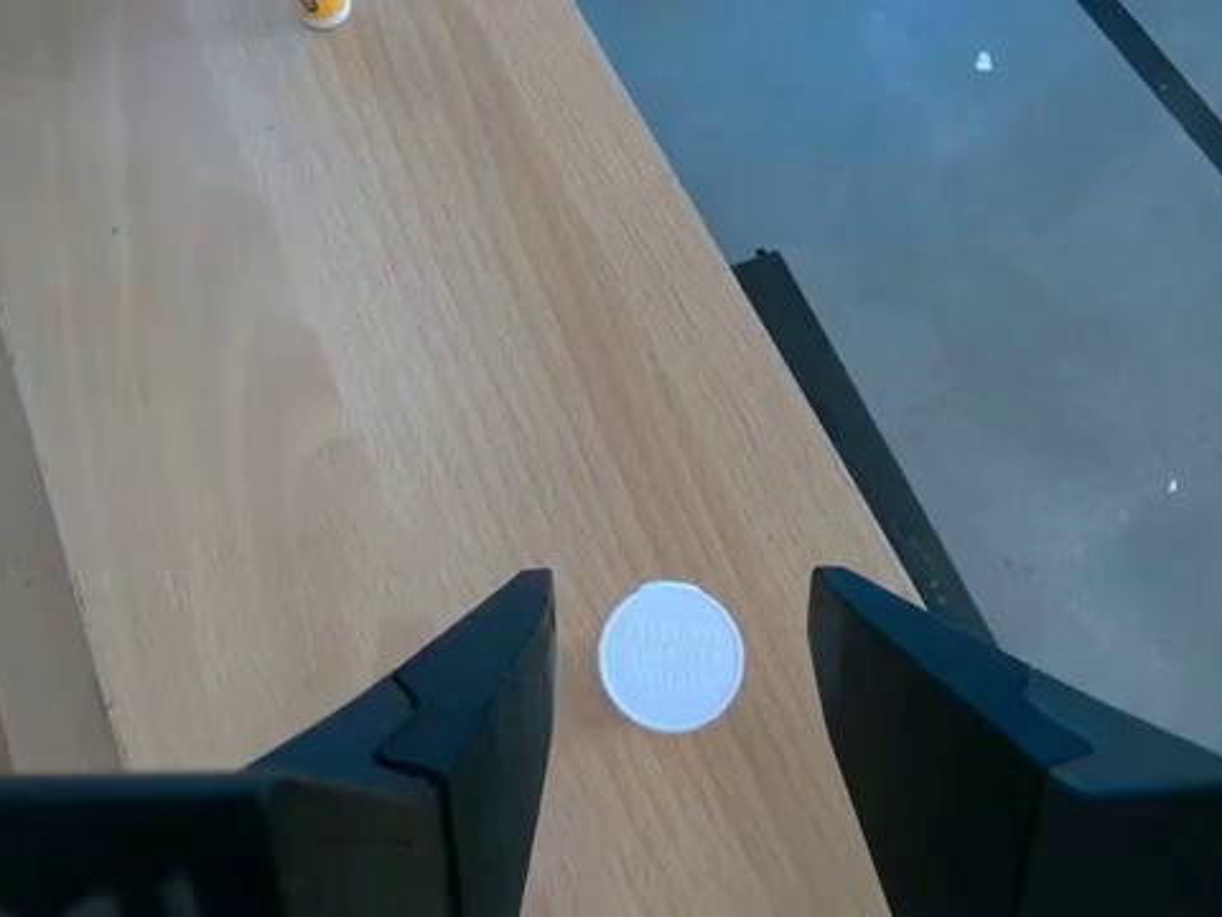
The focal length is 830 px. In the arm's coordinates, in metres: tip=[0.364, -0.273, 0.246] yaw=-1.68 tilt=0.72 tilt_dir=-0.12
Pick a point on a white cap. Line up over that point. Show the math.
White cap: at (670, 638)
Going straight down, the gripper lands at: (676, 645)
Gap right in the picture ≈ 0.000 m
Gap up in the picture ≈ 0.001 m
Picture right, in the arm's axes = (cos(yaw), sin(yaw)) = (cos(-1.68), sin(-1.68)) = (-0.109, -0.994)
Picture up, in the arm's axes = (-sin(yaw), cos(yaw)) = (0.994, -0.109)
Move = gap right × picture right + gap up × picture up = 0.000 × (-0.109, -0.994) + 0.001 × (0.994, -0.109) = (0.001, 0.000) m
Goal = tip + move = (0.364, -0.273) + (0.001, 0.000) = (0.365, -0.273) m
Distance to move = √(0.001² + 0.000²) = 0.001 m
Lined up before moving (within 0.02 m)? 0.001 < 0.02, so yes
